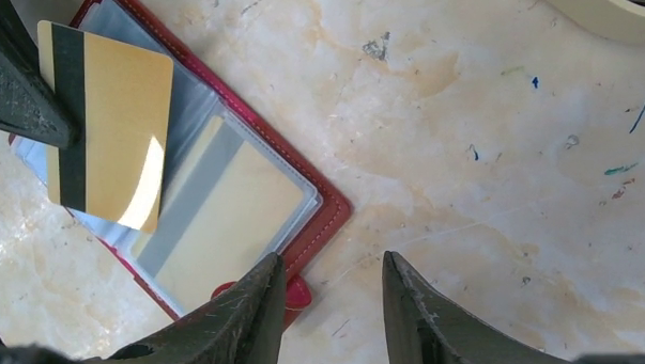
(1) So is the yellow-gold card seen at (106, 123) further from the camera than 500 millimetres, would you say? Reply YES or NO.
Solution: NO.
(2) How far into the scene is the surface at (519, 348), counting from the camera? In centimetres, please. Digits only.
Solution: 7.4
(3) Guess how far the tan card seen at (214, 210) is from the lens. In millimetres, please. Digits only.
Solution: 206
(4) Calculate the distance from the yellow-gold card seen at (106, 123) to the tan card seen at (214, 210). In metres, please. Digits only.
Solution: 0.059
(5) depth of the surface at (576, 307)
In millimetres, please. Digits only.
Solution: 172
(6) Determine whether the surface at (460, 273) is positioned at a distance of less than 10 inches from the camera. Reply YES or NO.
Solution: YES.
